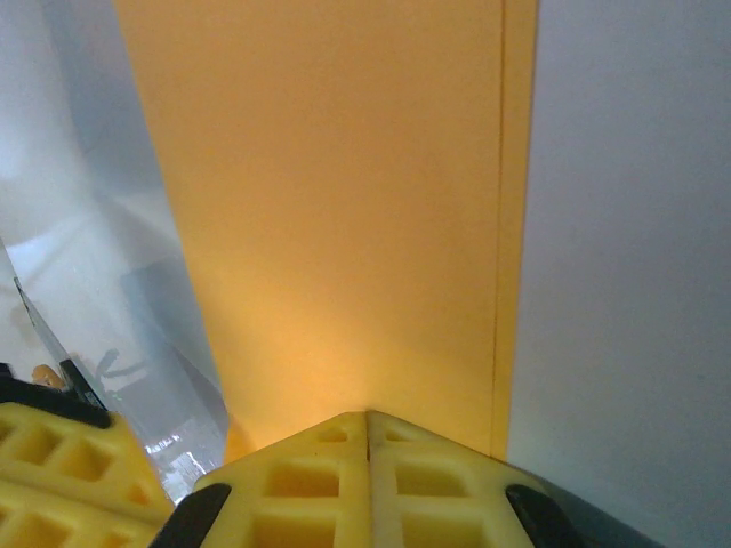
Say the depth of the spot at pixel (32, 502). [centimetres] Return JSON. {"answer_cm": 9.8}
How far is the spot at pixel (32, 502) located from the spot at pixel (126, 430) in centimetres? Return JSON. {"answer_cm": 2.6}
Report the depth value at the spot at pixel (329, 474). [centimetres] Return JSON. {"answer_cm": 7.2}
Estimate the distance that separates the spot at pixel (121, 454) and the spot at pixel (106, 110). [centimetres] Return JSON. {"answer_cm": 9.9}
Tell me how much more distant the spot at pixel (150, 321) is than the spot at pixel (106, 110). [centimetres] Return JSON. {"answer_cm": 5.0}
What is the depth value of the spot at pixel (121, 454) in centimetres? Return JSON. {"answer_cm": 11.5}
